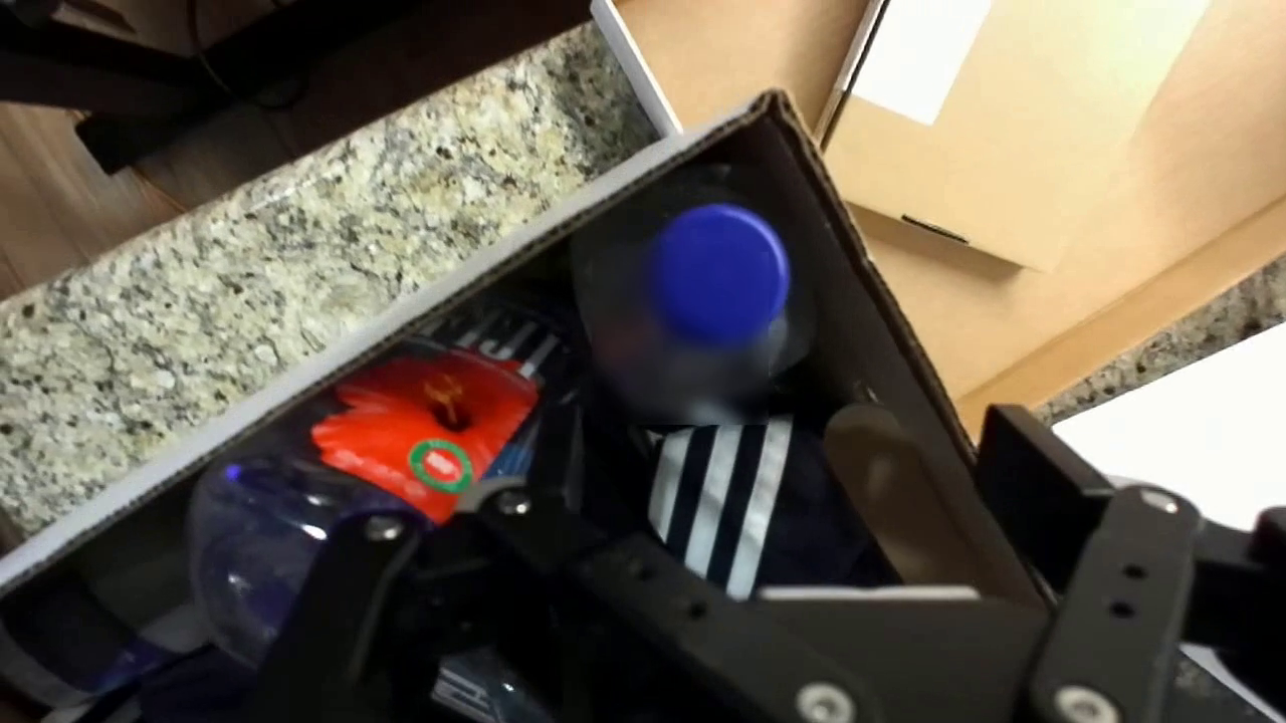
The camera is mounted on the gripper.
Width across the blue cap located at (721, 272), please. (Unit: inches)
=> approximately 1 inch
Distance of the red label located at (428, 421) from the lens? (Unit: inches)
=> approximately 7 inches
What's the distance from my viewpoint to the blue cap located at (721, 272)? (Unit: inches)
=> approximately 6 inches
